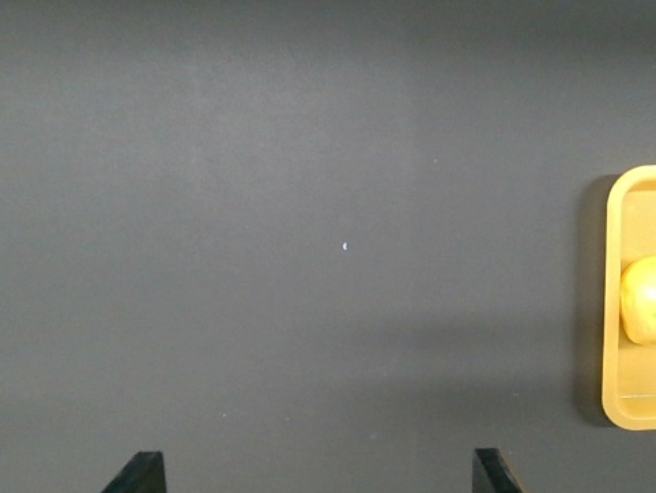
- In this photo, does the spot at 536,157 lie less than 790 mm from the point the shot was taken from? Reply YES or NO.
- YES.
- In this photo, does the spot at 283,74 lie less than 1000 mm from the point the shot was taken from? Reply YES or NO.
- YES.
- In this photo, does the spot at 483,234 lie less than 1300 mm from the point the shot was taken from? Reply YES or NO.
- YES.
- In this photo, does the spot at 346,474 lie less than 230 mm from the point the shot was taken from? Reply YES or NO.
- NO.
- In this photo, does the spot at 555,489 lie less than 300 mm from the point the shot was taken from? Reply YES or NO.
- NO.
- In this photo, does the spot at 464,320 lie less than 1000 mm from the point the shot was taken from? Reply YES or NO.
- YES.
